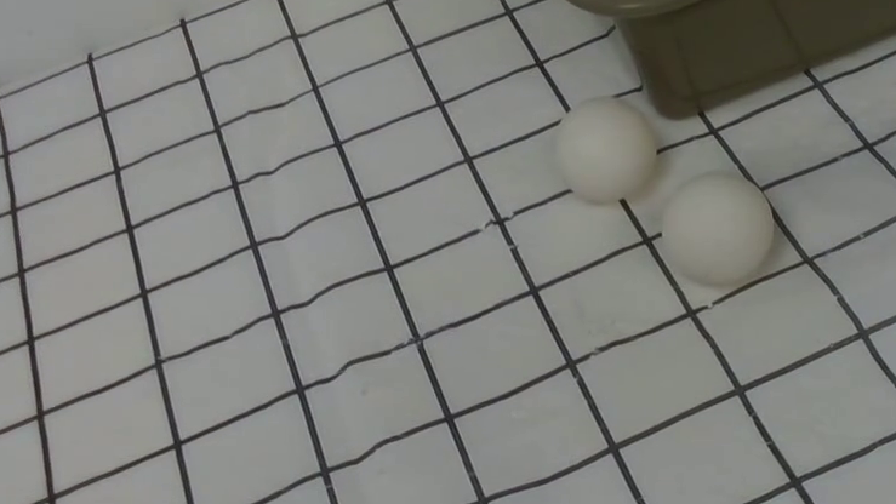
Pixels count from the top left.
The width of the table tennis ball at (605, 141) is 0.038 metres.
